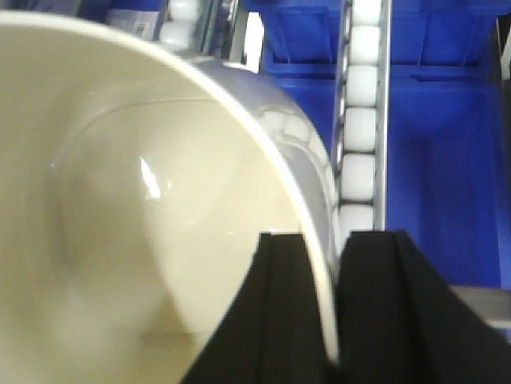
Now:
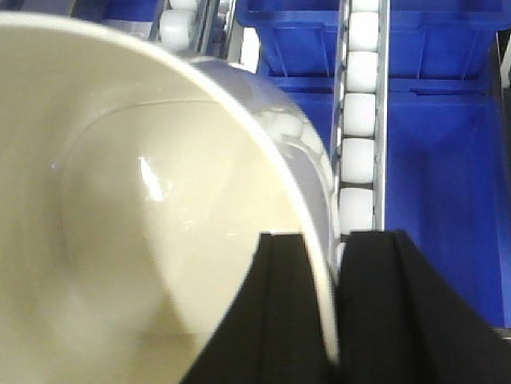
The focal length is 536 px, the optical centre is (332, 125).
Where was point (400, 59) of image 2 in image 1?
[402, 45]
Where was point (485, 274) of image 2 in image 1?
[484, 256]
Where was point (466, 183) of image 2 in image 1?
[466, 169]
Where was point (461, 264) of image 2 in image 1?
[461, 248]
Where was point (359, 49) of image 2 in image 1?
[362, 24]
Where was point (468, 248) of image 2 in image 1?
[467, 232]
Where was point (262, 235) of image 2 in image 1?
on the gripper
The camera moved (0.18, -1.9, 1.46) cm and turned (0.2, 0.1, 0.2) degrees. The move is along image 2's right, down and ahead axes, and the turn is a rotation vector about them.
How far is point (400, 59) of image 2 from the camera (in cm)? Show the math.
Match in image 1: (402, 45)
Lens distortion: small
Corrected for the turn = (402, 45) rotated by (-0.2, -0.1, -0.2) degrees = (401, 47)
Disparity in y = 47 - 59 = -12 px
Pixels from centre = 47 - 125 = -78 px
Depth = (focal length · move down - pixels from centre · move ahead) / disparity = (536 · (-1.9) - (-78) · 1.46) / (-12) = (-1018.4 - (-113.88)) / (-12) = -904.52 / (-12) = 75.4 cm
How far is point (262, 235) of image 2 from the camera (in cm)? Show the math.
Match in image 1: it moves with the camera, so can't triangulate
Depth ≈ 11.0 cm
